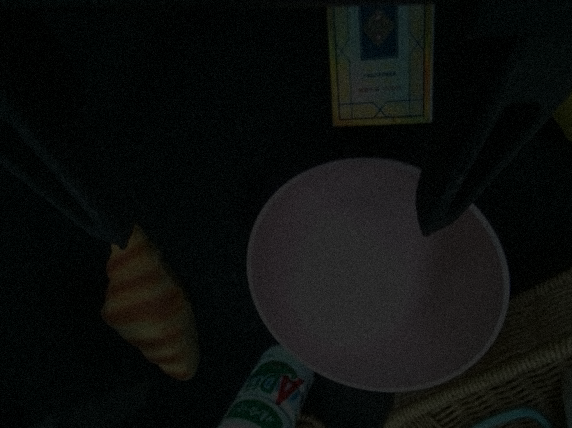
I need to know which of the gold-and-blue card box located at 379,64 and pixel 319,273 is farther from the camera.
pixel 319,273

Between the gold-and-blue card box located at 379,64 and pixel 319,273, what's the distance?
~15 centimeters

